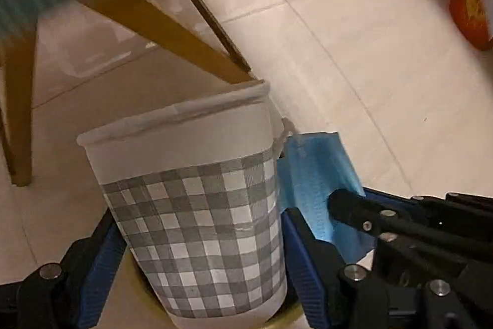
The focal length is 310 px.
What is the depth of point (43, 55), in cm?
69.4
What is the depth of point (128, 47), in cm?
70.6
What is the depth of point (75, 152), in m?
0.623
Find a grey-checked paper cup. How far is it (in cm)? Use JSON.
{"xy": [193, 209], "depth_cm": 9.9}
